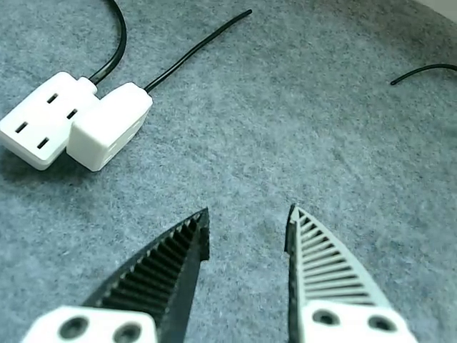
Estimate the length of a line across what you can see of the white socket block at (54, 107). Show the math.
Real size ≈ 5.4 cm
Opposite edges: (16, 153), (81, 77)
Size in the image = √((81 - 16)² + (153 - 77)²) = 100 px
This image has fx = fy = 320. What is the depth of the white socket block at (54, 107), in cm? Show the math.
Distance = focal length · real size / size in the image = 320 · 5.4 / 100 = 17.3 cm
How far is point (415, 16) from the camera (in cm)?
35.0
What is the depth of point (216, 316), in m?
0.175
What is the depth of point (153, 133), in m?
0.203
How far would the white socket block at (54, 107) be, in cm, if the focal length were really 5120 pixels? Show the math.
Distance = focal length · real size / size in the image = 5120 · 5.4 / 100 = 276.5 cm
